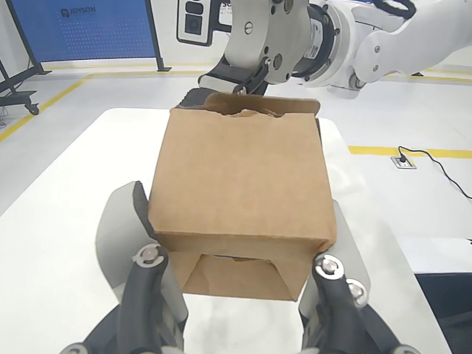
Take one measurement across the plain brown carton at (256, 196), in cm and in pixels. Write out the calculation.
True span ≈ 7.7 cm
Edges: (151, 190), (332, 202)
Span in pixels = √((332 - 151)² + (202 - 190)²) = 181 px
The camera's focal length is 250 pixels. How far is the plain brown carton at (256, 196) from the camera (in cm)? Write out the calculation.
Distance = focal length × true span / span in pixels = 250 × 7.7 / 181 = 10.6 cm
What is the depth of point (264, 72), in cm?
19.5
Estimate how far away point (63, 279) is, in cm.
30.0
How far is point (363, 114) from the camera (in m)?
2.032
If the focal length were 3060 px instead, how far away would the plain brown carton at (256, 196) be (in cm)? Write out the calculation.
Distance = focal length × true span / span in pixels = 3060 × 7.7 / 181 = 130.2 cm
